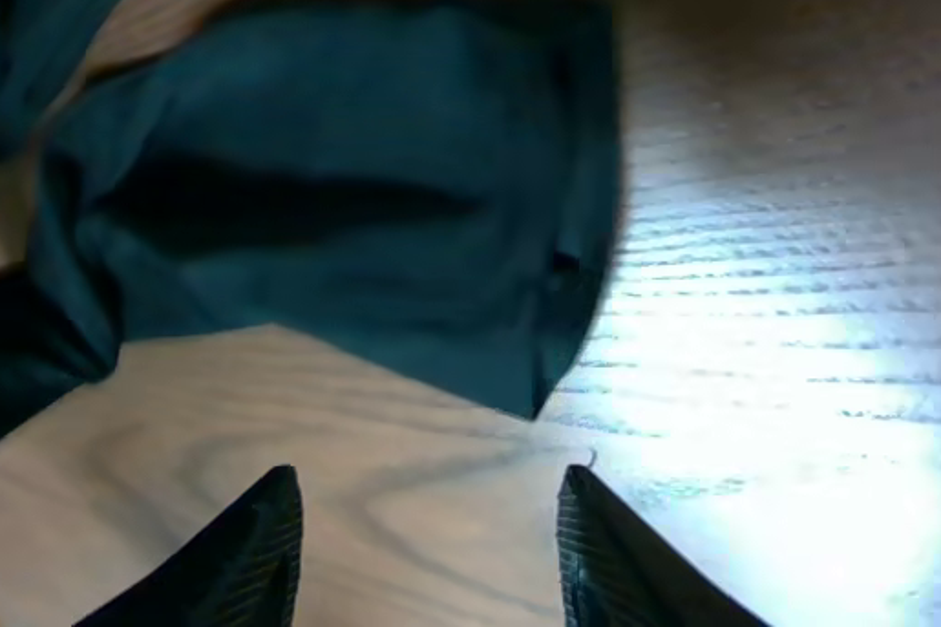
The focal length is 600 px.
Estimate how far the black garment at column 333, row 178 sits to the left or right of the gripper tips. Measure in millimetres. Left by 30 mm
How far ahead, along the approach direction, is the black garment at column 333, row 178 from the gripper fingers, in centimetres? 10.3 cm
